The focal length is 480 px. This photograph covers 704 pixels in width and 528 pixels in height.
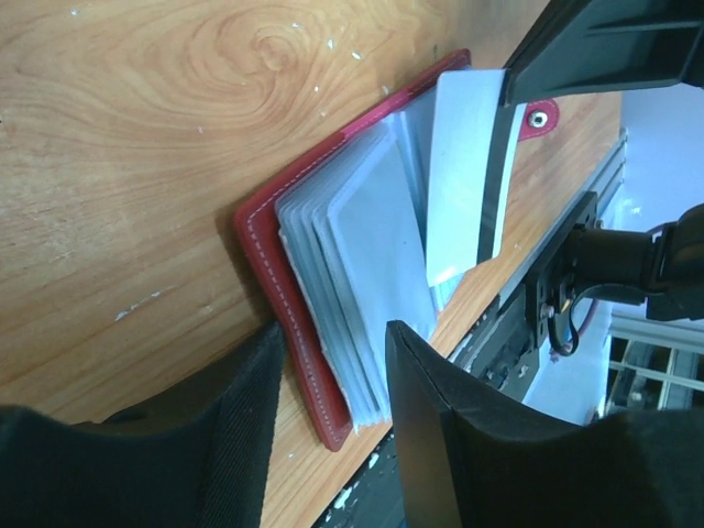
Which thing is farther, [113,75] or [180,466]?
[113,75]

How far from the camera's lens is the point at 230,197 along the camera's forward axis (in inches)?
5.12

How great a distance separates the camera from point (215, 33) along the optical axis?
119mm

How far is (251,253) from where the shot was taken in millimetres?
129

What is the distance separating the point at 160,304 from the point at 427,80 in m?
0.140

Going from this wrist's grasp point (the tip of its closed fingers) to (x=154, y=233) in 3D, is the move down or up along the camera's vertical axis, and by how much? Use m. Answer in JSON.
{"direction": "up", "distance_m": 0.027}

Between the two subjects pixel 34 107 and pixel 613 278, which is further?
pixel 613 278

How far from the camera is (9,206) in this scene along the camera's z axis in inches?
3.45

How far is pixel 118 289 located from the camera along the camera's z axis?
0.352 ft

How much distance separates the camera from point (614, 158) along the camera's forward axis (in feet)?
1.966

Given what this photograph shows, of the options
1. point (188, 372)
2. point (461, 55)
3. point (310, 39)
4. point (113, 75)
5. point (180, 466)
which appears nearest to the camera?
point (180, 466)

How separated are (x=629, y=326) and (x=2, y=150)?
2.764 ft

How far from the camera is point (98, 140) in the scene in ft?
0.326

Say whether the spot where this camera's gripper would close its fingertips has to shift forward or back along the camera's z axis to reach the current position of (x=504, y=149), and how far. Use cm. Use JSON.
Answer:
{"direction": "forward", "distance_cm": 6.2}

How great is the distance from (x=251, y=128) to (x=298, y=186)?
2.2 centimetres

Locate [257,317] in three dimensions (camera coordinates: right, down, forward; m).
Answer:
(-0.029, 0.016, 0.145)

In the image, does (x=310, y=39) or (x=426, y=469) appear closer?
(x=426, y=469)

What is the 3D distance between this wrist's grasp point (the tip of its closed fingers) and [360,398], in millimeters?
32

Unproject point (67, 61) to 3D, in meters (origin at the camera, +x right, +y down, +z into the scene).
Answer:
(-0.057, -0.041, 0.093)

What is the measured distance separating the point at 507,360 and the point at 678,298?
13.6 cm

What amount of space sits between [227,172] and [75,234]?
0.043m

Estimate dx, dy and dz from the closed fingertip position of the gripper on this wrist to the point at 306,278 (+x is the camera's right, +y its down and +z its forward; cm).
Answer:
(-0.7, -1.6, -0.7)

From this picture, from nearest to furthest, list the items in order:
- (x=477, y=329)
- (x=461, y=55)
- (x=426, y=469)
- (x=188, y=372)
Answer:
(x=426, y=469) < (x=188, y=372) < (x=461, y=55) < (x=477, y=329)

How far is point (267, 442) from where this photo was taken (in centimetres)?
12.1

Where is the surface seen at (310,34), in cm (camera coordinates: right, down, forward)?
(-1.3, -7.1, 14.7)

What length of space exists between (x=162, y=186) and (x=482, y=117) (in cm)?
13.4

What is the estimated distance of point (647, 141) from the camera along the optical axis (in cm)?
64.4
